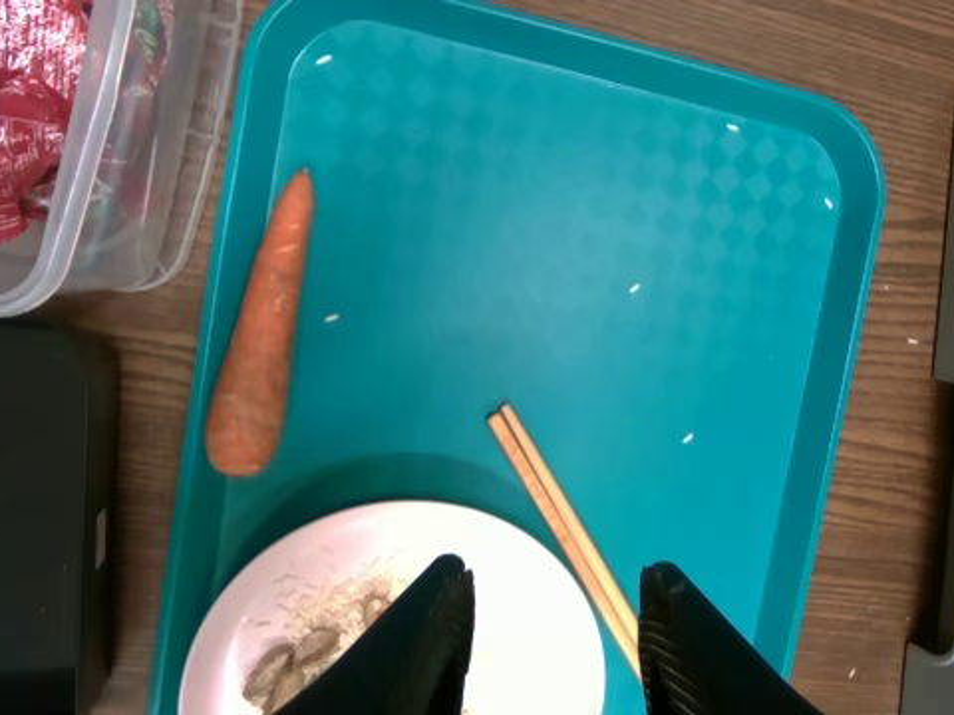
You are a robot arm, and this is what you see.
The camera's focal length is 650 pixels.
If the wrapper slid a bit rightward in the camera's view, would the room between it and the gripper become larger or smaller?
smaller

Scanning the image from left to right, would you reach the wrapper before or after the gripper?
before

